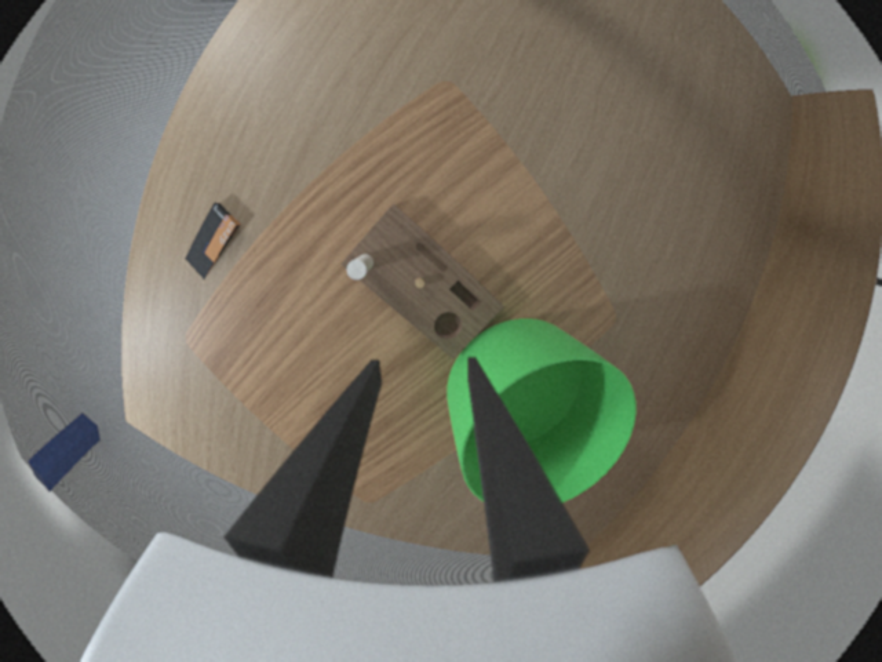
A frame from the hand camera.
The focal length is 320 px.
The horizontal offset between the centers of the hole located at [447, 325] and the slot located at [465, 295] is 40 millimeters.
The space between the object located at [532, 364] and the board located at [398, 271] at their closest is 6 millimeters.
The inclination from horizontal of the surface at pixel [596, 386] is 89°.
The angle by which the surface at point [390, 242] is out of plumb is 90°.
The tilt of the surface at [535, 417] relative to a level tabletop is 0°.
